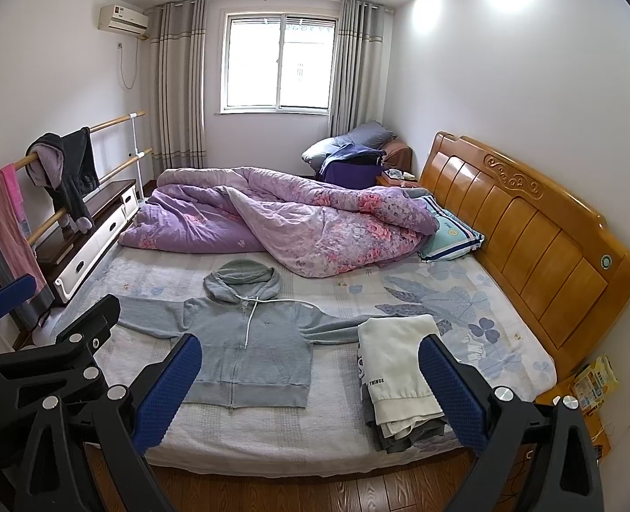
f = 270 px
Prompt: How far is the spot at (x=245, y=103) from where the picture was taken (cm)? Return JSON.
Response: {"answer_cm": 303}

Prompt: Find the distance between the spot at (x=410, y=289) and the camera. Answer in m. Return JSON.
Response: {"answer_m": 1.15}

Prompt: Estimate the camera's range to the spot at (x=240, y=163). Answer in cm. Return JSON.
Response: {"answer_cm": 331}

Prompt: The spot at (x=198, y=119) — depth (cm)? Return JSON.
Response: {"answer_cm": 284}

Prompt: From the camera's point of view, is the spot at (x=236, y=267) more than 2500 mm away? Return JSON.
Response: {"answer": false}

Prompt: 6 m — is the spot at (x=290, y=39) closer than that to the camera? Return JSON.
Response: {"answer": true}

